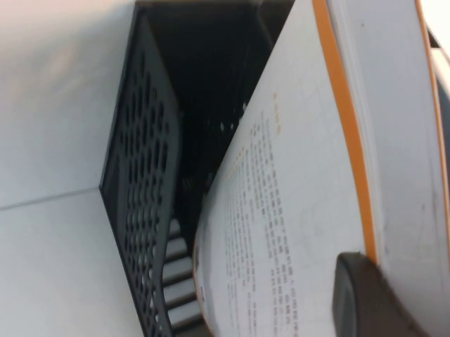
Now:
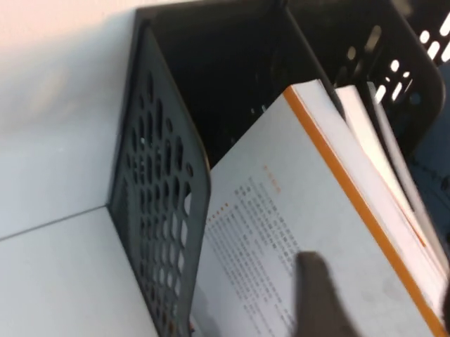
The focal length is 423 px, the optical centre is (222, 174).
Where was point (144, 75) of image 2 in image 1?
[138, 55]
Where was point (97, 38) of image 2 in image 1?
[103, 22]
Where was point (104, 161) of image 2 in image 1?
[101, 139]
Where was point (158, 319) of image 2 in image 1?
[136, 289]
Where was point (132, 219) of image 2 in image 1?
[121, 193]
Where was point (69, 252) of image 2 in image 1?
[62, 227]
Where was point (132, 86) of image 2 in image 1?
[128, 66]
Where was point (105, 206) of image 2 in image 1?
[98, 188]
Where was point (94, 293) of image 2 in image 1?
[81, 266]
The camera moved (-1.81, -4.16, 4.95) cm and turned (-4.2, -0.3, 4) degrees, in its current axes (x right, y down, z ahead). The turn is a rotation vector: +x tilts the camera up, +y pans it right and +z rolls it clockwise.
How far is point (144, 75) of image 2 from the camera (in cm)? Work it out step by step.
In image 1: (138, 55)
Lens distortion: small
Without the rotation = (138, 55) rotated by (4.2, 0.3, -4) degrees = (129, 27)
Disparity in y = 27 - 75 = -48 px
Pixels from centre = 27 - 174 = -147 px
Depth = (focal length * move down - pixels from centre * move ahead) / disparity = (423 * (-4.16) - (-147) * 4.95) / (-48) = (-1759.68 - (-727.65)) / (-48) = -1032.03 / (-48) = 21.5 cm
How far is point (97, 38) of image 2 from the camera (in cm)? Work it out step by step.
In image 1: (103, 22)
Lens distortion: small
Without the rotation = (103, 22) rotated by (4.2, 0.3, -4) degrees = (90, -5)
Disparity in y = -5 - 38 = -43 px
Pixels from centre = -5 - 174 = -179 px
Depth = (focal length * move down - pixels from centre * move ahead) / disparity = (423 * (-4.16) - (-179) * 4.95) / (-43) = (-1759.68 - (-886.05)) / (-43) = -873.63 / (-43) = 20.3 cm
